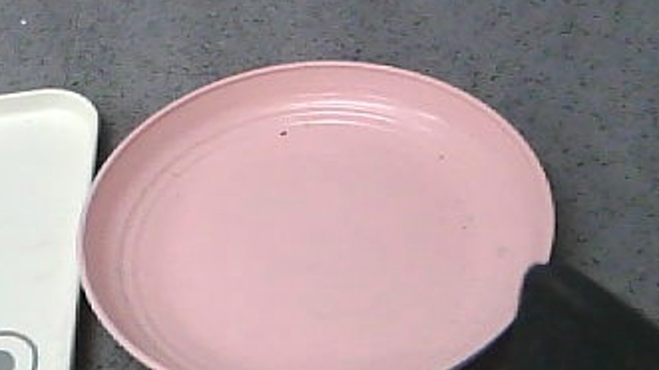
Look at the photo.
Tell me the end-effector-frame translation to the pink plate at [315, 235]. right 4.9 cm, down 14.7 cm, forward 28.0 cm
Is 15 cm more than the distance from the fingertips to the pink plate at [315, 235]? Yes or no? no
